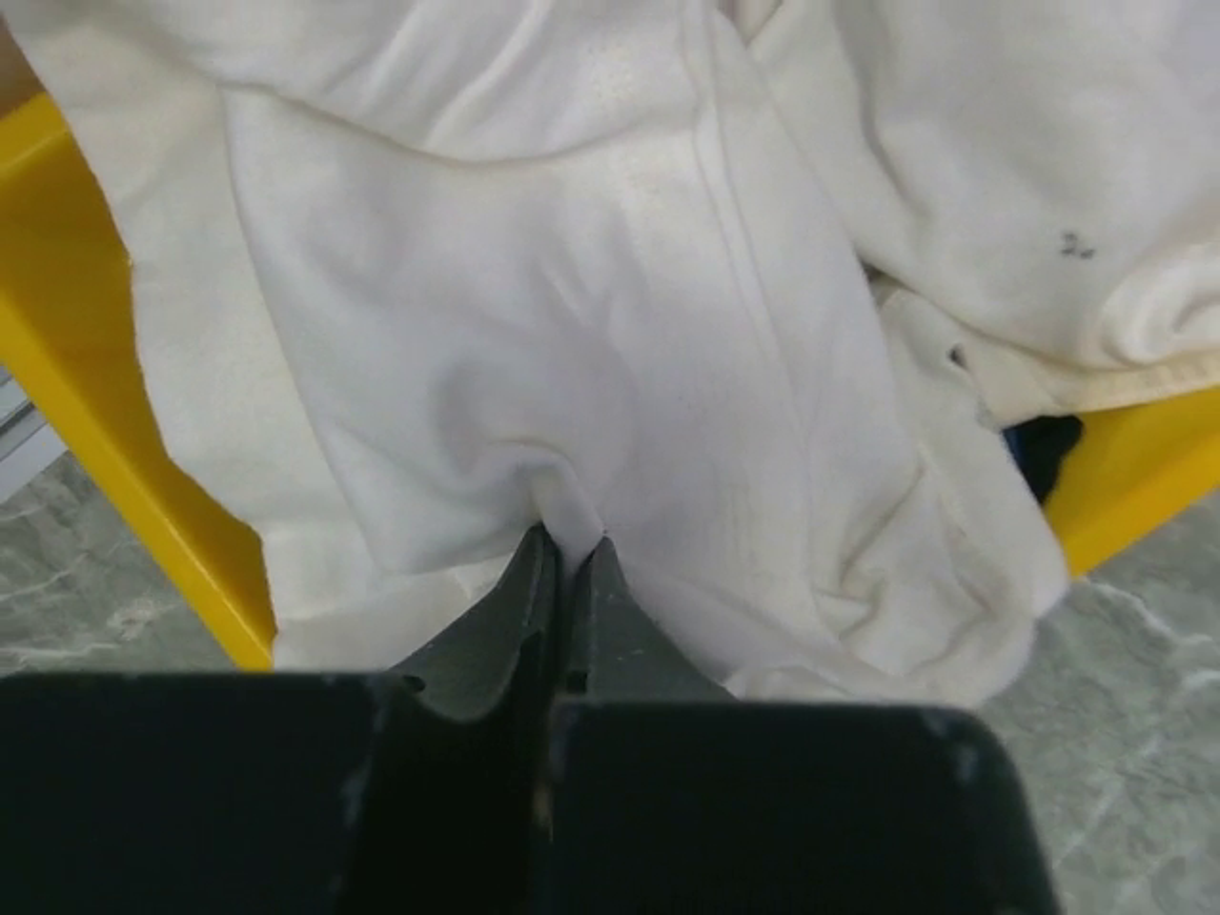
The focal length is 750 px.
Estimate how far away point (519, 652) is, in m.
0.086
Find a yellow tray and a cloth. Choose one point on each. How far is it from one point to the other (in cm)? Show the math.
Yellow tray: pixel (1146, 462), depth ≈ 21.1 cm
Cloth: pixel (498, 267), depth ≈ 14.8 cm
Gap across the image ≈ 18.0 cm
Depth gap = 21.1 − 14.8 = 6.3 cm
Total distance = √(gap across the image² + depth gap²) = √(18.0² + 6.3²) = 19.1 cm
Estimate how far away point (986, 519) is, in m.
0.197
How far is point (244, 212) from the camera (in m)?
0.134
